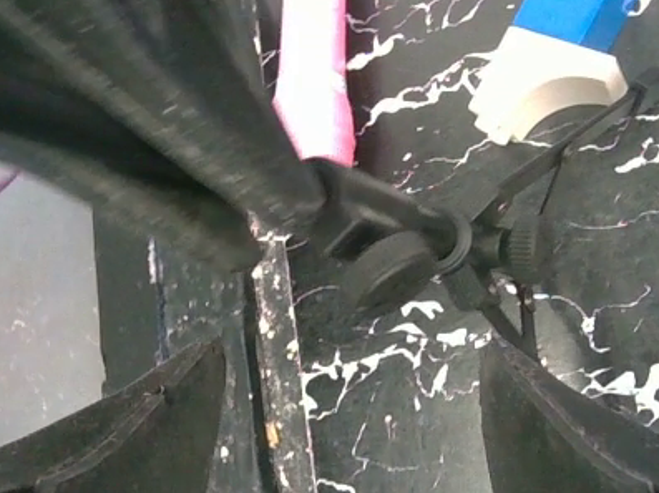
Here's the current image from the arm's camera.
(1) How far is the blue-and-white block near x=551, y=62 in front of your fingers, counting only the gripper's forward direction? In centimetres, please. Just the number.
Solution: 15.1
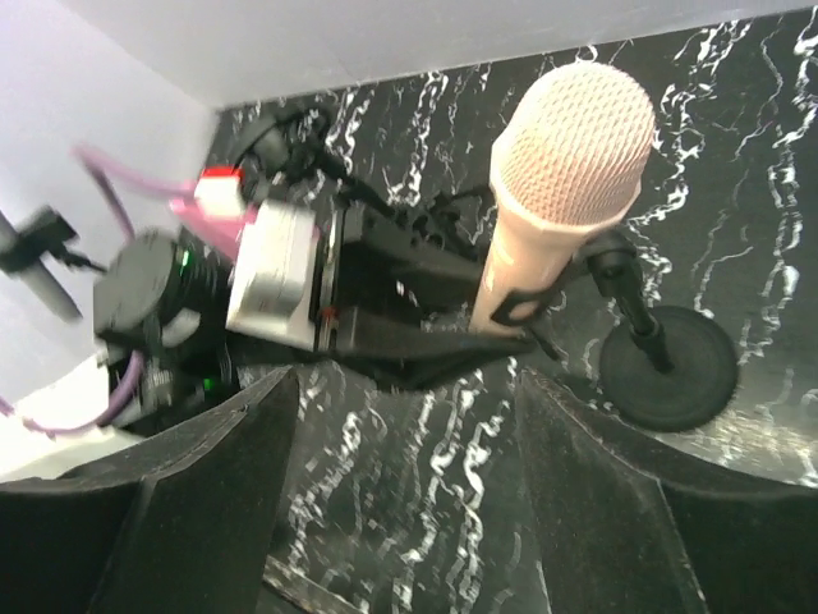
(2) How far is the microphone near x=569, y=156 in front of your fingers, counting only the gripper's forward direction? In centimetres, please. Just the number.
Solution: 6.4
